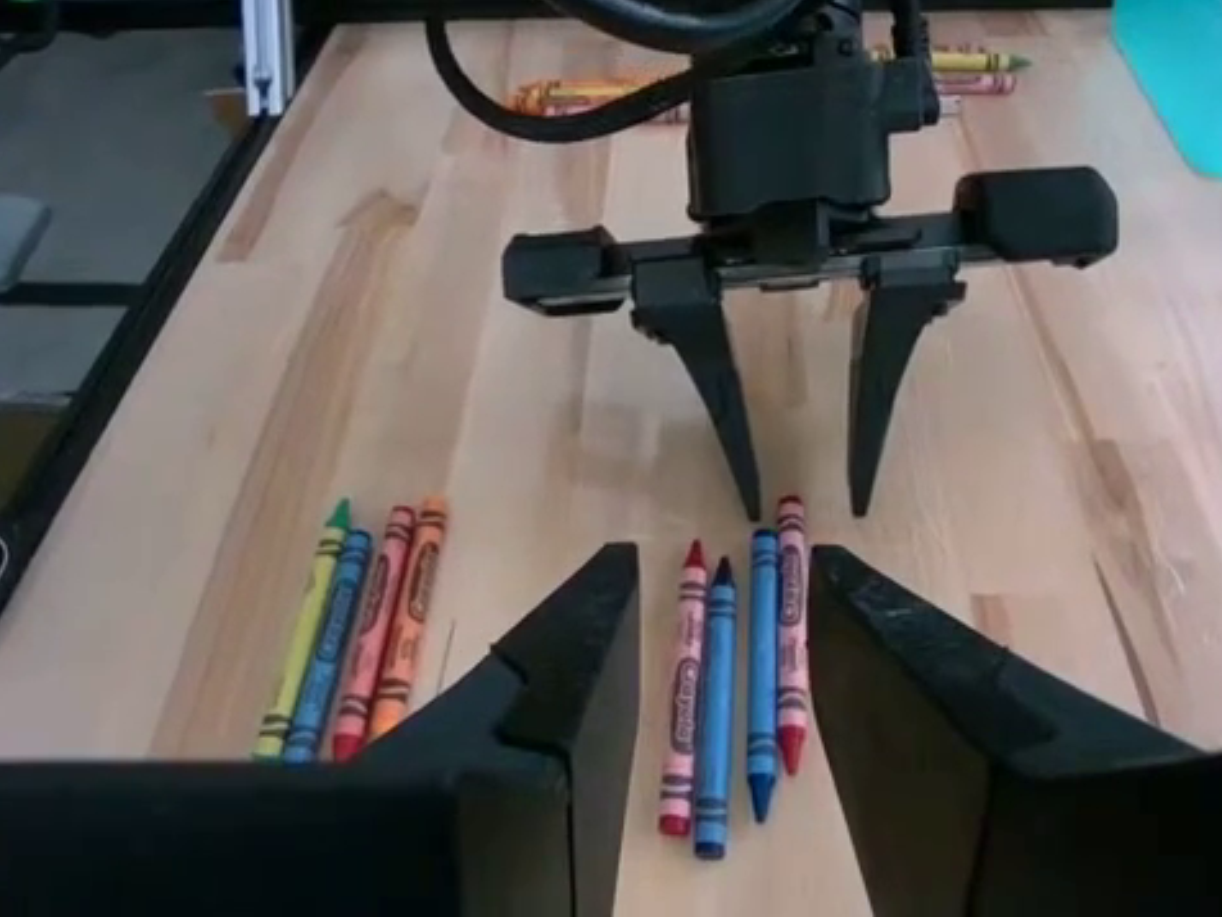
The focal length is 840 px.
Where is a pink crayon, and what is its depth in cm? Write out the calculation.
Pixel: (691, 592)
Opposite edges: (673, 836), (695, 541)
Span in pixels = √((695 − 673)² + (836 − 541)²) = 296 px
Real span ≈ 9.0 cm
Depth = focal length × real span / span in pixels = 840 × 9.0 / 296 = 25.5 cm
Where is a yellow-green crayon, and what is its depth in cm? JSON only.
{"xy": [273, 725], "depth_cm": 24.1}
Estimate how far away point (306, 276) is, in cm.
37.7
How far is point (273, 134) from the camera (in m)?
0.451
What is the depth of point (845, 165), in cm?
23.5
